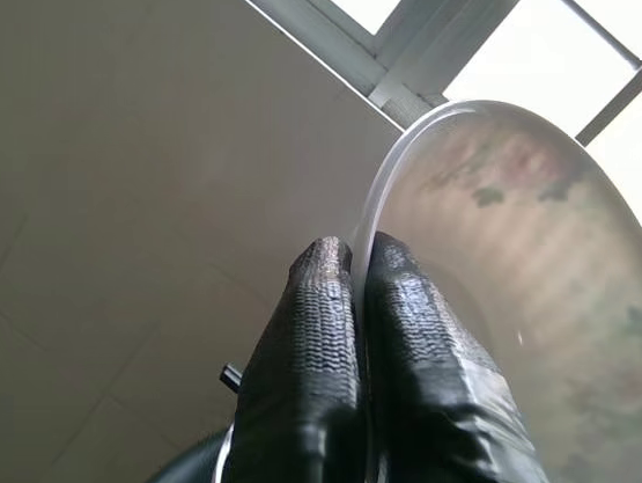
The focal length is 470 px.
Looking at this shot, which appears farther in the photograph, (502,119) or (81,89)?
(81,89)

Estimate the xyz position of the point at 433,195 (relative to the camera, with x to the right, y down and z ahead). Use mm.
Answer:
(35, -14, 146)

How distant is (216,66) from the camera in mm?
431

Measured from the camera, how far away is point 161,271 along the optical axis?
0.503m

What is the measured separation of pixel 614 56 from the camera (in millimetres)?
481

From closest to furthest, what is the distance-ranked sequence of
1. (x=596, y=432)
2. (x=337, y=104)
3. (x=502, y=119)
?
(x=502, y=119), (x=596, y=432), (x=337, y=104)

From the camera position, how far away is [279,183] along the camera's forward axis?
0.459m

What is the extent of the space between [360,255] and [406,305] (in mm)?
16

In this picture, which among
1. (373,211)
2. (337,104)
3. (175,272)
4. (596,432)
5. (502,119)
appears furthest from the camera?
(175,272)

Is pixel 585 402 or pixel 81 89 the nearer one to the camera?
pixel 585 402

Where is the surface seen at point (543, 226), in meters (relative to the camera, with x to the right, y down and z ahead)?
(0.077, -0.005, 0.165)

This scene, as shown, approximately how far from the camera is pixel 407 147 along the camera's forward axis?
0.106 metres

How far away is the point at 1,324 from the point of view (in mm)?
546

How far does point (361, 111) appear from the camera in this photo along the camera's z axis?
17.07 inches

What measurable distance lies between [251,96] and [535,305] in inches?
13.38

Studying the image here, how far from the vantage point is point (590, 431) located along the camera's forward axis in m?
0.160

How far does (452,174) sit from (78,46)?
43.5cm

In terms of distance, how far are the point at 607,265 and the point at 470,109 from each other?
0.276 feet

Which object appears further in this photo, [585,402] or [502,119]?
[585,402]

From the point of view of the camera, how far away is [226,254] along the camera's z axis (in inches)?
19.21

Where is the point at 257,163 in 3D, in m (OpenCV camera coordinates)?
(-0.062, -0.076, 0.456)

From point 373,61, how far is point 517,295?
385mm

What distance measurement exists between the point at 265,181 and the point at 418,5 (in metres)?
0.244
